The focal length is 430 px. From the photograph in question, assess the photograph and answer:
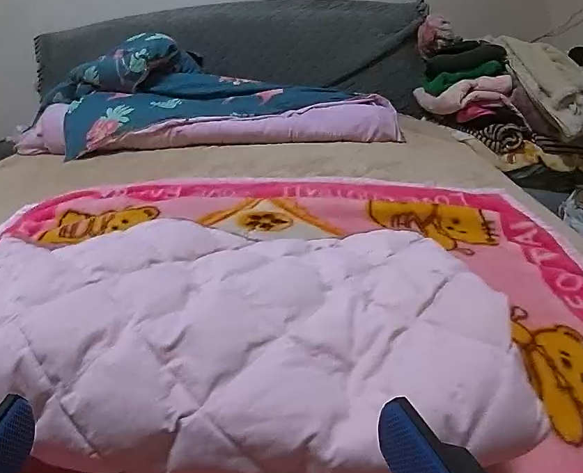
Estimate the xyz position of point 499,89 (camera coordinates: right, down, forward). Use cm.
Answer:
(90.2, -63.1, 159.2)

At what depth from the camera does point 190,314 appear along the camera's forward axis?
0.904 ft

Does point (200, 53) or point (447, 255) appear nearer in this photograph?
point (447, 255)

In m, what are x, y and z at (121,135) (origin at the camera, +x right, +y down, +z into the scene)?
(-0.580, -0.366, 1.390)

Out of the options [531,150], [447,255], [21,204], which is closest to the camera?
[447,255]

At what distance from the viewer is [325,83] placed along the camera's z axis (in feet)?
6.765

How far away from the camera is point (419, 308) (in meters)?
0.294

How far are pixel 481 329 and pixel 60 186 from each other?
3.786 ft

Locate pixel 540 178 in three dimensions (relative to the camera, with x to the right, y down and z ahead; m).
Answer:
(1.075, -0.269, 1.598)

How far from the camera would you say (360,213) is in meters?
0.730

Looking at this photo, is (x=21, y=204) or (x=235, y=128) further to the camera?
(x=235, y=128)

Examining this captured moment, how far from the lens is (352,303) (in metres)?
0.300

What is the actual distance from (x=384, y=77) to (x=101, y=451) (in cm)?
215.6

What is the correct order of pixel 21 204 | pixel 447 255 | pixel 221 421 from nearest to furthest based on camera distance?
pixel 221 421 → pixel 447 255 → pixel 21 204

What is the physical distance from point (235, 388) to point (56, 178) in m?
1.181

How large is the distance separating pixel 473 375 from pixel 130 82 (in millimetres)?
1659

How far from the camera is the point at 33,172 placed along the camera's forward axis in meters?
1.283

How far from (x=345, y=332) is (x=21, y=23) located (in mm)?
2869

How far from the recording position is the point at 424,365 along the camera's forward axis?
238 mm

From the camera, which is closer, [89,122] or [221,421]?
[221,421]

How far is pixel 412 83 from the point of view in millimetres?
2062

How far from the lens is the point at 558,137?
154.7cm

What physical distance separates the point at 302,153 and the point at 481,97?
0.908 m
